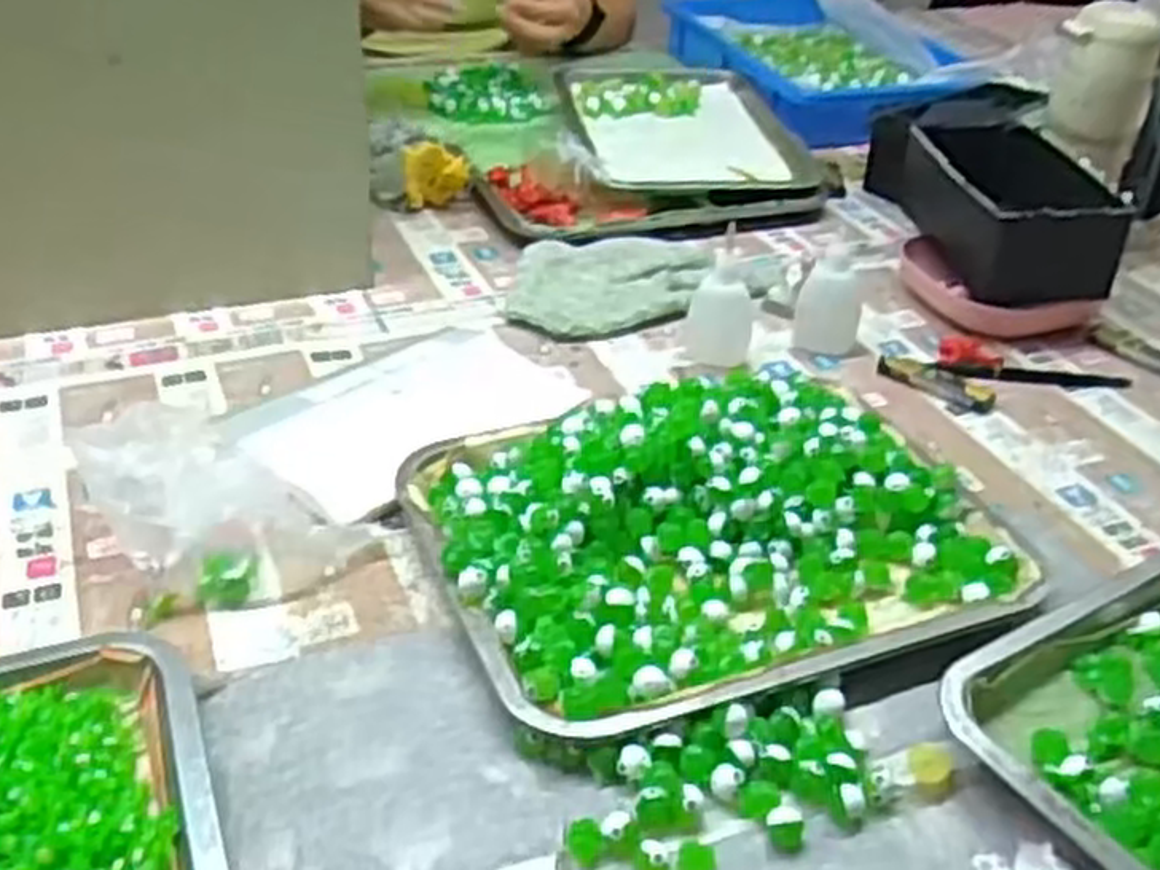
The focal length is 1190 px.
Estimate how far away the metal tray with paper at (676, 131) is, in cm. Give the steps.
Edge pixels: (563, 73), (821, 183)
Actual size ≈ 25.6 cm
Size in the image = √((821 - 563)² + (183 - 73)²) = 280 px
Depth = focal length × actual size / size in the image = 1190 × 25.6 / 280 = 108.8 cm
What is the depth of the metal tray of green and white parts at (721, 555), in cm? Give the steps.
Edge pixels: (457, 625), (957, 476)
Actual size ≈ 27.4 cm
Size in the image = √((957 - 457)² + (625 - 476)²) = 522 px
Depth = focal length × actual size / size in the image = 1190 × 27.4 / 522 = 62.5 cm
